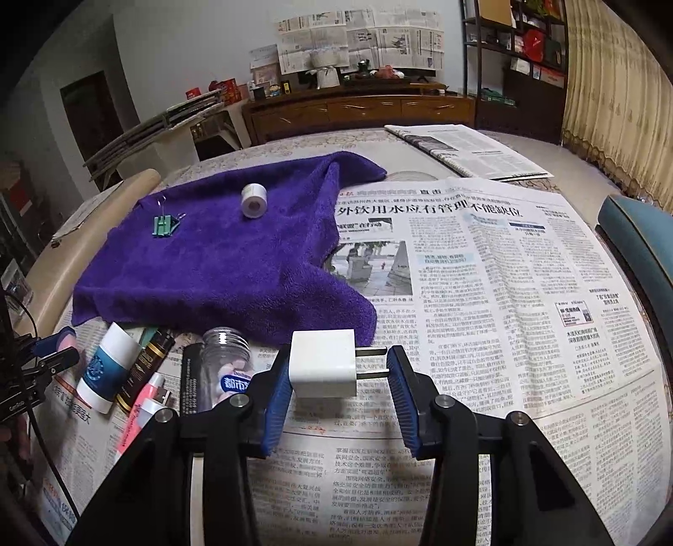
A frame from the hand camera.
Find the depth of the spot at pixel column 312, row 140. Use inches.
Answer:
Approximately 17.4 in
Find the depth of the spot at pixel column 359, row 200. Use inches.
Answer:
Approximately 10.6 in
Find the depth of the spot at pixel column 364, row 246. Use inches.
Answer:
Approximately 8.7 in
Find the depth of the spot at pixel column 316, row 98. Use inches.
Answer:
Approximately 63.1 in
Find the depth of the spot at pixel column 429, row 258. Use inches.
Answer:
Approximately 7.9 in
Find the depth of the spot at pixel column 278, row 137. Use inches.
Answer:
Approximately 71.4 in
